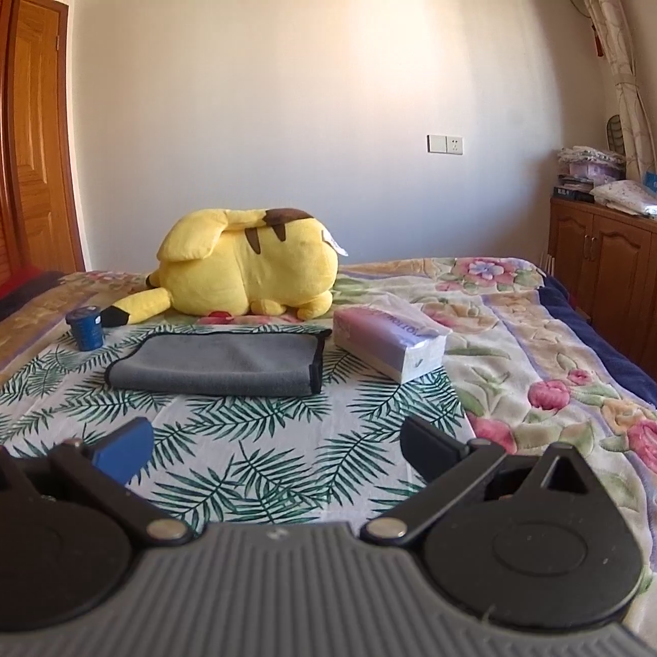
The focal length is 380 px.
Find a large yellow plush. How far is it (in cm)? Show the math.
Position in the image: (227, 261)
Edges: (217, 209), (221, 311)
Span in the image = √((221 − 217)² + (311 − 209)²) = 102 px
True span ≈ 21.7 cm
Depth = focal length × true span / span in the image = 380 × 21.7 / 102 = 80.8 cm
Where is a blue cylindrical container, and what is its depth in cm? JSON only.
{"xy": [84, 320], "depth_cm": 58.6}
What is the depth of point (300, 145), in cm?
155.9
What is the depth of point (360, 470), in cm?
33.2
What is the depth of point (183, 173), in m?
1.687
